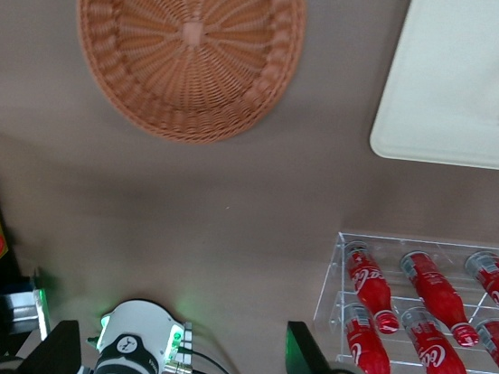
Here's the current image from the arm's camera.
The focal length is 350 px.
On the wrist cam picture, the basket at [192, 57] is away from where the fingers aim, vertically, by 0.219m up.
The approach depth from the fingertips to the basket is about 0.385m.
